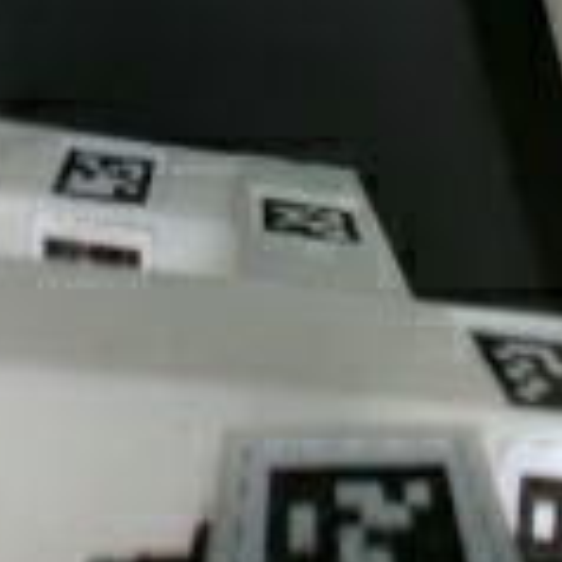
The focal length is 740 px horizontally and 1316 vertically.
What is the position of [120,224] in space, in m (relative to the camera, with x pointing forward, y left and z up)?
(0.148, 0.032, 0.006)

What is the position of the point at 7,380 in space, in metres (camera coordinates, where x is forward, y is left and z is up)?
(0.088, 0.031, -0.006)

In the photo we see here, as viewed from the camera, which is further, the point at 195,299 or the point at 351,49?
the point at 351,49

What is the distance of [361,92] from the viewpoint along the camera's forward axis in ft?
0.625

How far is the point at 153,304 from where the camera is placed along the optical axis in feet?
0.339

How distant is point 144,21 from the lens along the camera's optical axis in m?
0.186

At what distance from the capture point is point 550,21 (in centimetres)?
18.8

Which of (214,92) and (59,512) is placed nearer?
(59,512)

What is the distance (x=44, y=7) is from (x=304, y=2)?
0.211 ft

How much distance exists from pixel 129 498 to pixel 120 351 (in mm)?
10

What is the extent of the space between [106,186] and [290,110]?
0.053m

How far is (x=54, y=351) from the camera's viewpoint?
9.1 centimetres

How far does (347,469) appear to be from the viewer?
7.6 cm

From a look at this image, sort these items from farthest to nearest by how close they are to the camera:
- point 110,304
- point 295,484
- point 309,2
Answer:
point 309,2 → point 110,304 → point 295,484

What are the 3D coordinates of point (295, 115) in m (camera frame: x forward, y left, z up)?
(0.191, -0.004, 0.024)

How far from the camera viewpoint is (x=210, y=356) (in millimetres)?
94

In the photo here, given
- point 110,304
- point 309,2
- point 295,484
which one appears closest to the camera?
point 295,484

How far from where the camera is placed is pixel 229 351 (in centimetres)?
9.5

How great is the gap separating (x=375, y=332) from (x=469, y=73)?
0.100 m

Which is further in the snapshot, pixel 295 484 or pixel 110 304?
pixel 110 304

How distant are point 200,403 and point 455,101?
4.80 inches

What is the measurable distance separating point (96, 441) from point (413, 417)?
0.037 m

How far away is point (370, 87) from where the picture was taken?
190 mm
